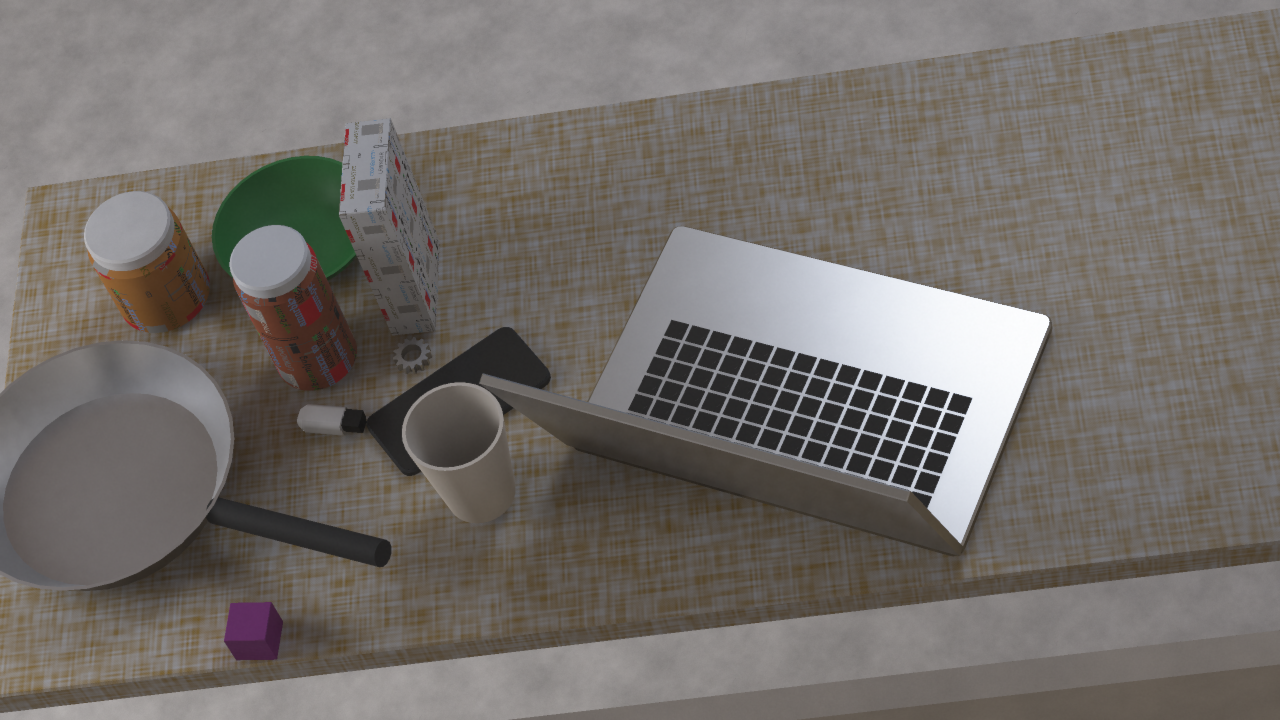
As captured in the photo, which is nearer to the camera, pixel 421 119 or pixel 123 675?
pixel 123 675

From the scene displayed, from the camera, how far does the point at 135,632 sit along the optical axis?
6.996 ft

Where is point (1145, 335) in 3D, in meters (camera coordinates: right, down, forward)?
(0.405, -0.020, 2.124)

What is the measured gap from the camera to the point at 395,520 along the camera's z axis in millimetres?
2149

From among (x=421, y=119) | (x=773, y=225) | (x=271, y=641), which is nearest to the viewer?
(x=271, y=641)

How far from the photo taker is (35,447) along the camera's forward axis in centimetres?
224.6

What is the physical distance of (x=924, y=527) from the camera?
1.941 m

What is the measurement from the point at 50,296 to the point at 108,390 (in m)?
0.132

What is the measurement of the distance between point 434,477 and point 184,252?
0.345 meters

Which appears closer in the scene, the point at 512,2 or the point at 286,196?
the point at 286,196

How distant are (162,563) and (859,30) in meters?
1.438

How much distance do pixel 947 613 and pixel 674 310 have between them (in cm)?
75.1

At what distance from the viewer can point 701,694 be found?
2.814 meters

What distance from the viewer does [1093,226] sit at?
219.1 cm

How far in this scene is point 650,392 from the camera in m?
2.159

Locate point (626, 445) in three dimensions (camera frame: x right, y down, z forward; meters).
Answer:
(-0.010, 0.066, 2.033)

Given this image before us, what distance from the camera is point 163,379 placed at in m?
2.244
